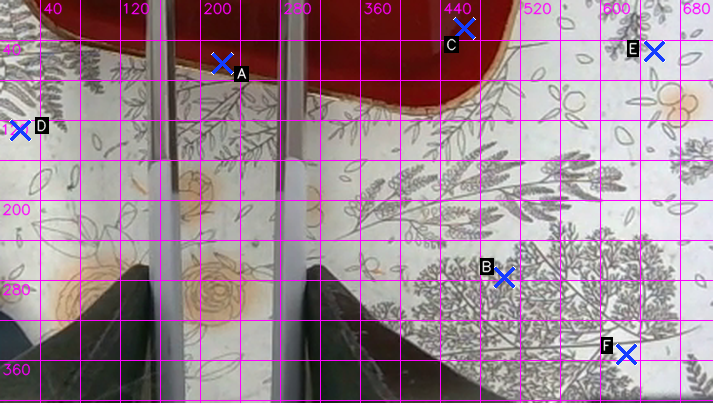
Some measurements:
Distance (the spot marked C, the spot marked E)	7.5 centimeters
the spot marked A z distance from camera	24.0 centimeters
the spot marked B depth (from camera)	29.3 centimeters
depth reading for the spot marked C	26.3 centimeters
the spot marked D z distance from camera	24.3 centimeters
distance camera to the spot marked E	28.4 centimeters
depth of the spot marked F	31.0 centimeters
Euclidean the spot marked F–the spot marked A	20.2 centimeters
